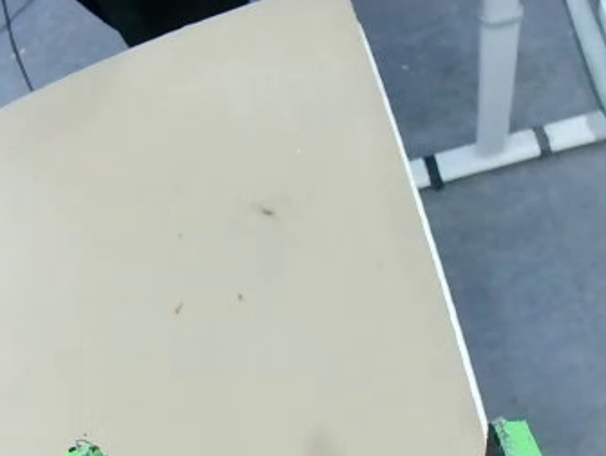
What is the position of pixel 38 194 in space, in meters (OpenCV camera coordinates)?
(-0.167, -0.024, 0.395)

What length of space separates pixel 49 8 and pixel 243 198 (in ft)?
6.226

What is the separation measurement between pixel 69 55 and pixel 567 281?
4.820ft

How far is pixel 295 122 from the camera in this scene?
0.391 meters

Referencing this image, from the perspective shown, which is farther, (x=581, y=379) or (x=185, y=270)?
(x=581, y=379)

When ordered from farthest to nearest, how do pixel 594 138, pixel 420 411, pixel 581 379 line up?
pixel 594 138
pixel 581 379
pixel 420 411

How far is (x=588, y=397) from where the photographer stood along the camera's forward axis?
106.3 centimetres

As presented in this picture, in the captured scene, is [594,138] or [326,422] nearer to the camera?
[326,422]

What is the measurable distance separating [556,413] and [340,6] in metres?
0.892

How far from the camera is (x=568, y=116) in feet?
4.314

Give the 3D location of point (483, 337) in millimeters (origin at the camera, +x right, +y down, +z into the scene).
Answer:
(332, 197, 1160)

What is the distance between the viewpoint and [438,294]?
1.070ft

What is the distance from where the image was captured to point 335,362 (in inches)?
12.23

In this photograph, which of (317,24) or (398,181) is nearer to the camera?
(398,181)

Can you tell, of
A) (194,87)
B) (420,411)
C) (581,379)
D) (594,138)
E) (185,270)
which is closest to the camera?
(420,411)

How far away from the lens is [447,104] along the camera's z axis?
1386 mm

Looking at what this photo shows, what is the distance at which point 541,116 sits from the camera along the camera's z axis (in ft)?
4.364

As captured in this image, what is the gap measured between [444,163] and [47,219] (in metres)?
1.045

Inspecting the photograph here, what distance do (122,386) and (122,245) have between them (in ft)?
0.269

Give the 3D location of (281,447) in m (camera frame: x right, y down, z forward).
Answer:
(-0.011, 0.105, 0.301)

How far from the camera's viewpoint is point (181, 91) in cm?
42.0

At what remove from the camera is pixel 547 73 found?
1.375 m
